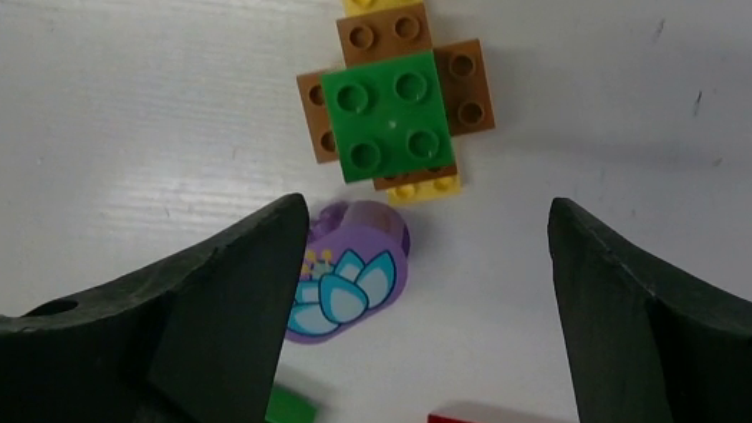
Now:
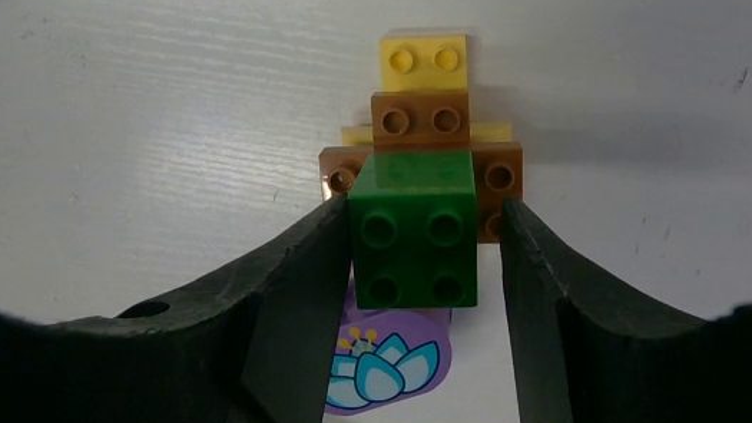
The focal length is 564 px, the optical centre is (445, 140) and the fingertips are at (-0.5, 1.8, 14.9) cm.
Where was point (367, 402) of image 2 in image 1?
[335, 325]
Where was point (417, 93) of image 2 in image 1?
[378, 12]
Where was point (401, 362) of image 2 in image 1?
[360, 277]
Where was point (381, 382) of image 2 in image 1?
[345, 301]
